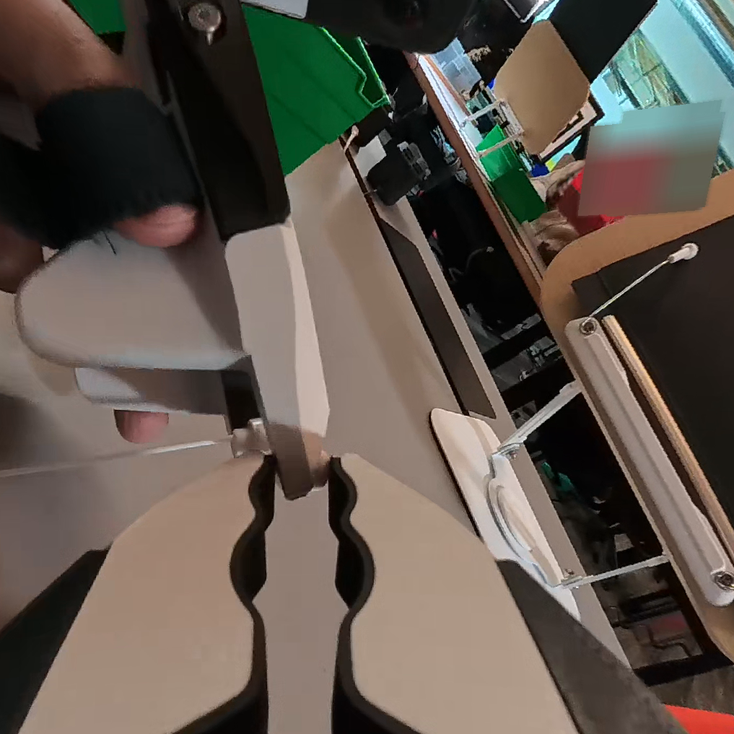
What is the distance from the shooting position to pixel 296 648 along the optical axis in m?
0.23

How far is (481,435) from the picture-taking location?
0.60m

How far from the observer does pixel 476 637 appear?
77 millimetres

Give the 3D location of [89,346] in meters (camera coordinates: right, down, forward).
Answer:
(-0.057, -0.003, 0.116)

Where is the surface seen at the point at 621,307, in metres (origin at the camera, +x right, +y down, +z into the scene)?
(0.176, -0.032, 0.457)

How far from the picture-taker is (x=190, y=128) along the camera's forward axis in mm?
123

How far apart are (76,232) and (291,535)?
187 millimetres

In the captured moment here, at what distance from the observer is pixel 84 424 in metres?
0.21

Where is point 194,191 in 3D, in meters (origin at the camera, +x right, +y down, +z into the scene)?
(-0.036, -0.033, 0.123)

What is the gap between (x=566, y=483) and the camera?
2.48 metres

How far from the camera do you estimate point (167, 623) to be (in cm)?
7.4

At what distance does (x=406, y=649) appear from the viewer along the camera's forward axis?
0.07 meters

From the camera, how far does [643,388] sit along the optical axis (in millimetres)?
428
